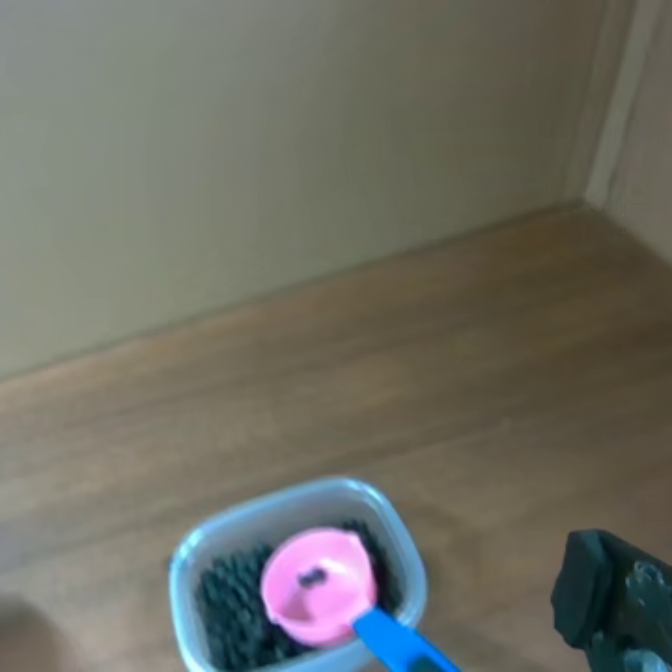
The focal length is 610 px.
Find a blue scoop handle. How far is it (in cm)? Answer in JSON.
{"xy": [396, 644], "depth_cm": 33.9}
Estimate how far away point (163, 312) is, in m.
0.670
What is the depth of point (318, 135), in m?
0.585
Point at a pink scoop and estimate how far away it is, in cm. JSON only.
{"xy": [318, 577], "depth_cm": 42.7}
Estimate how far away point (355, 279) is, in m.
0.697
